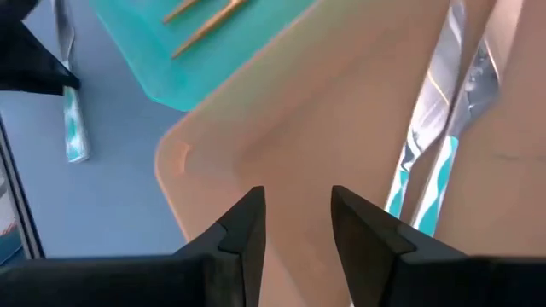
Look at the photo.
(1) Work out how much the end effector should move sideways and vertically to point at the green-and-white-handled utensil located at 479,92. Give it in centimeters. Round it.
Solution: right 11, up 3
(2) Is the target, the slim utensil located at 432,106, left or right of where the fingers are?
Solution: right
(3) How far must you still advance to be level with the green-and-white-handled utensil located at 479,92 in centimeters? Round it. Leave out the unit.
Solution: 7
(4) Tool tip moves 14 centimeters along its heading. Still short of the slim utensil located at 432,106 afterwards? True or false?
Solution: False.
